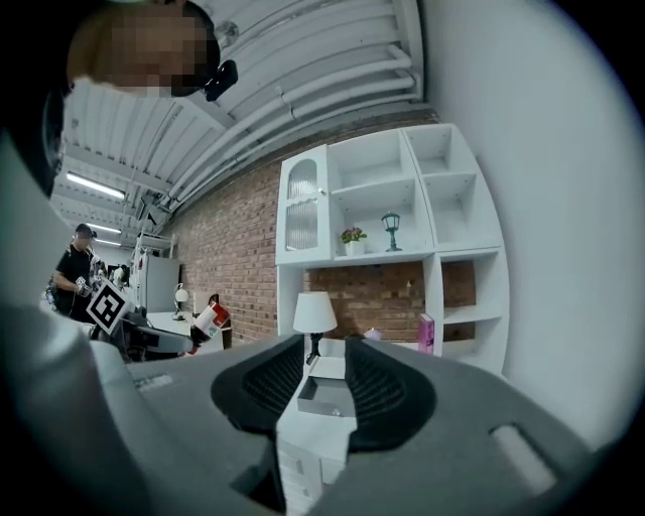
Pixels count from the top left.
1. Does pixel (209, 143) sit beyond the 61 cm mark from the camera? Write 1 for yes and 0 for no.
1
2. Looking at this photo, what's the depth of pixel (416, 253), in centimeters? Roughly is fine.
52 cm
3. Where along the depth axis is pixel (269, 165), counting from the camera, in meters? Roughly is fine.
1.41 m
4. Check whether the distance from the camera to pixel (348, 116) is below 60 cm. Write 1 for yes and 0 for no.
0
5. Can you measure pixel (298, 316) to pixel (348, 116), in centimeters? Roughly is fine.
168 cm
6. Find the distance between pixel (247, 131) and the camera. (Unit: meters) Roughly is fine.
1.27 m
